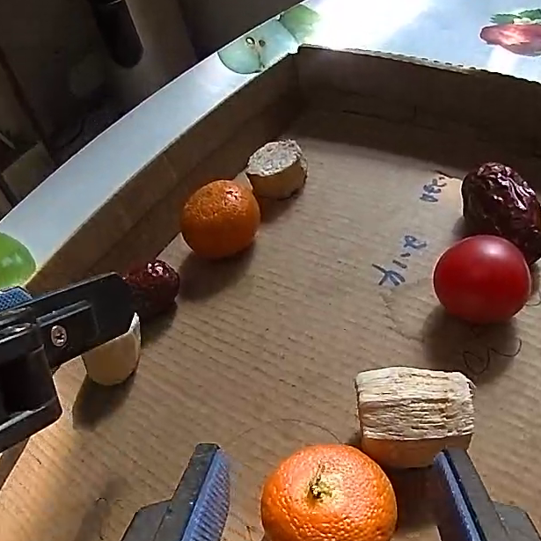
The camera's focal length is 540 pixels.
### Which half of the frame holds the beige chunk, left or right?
right

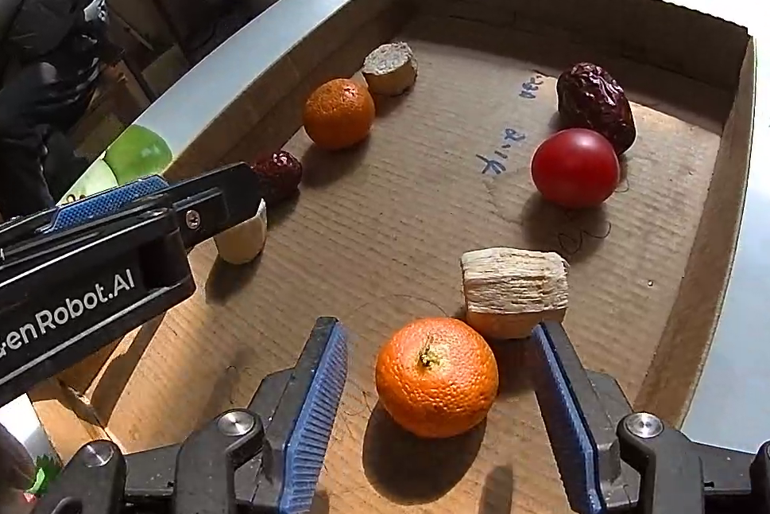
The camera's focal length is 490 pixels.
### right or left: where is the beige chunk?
right

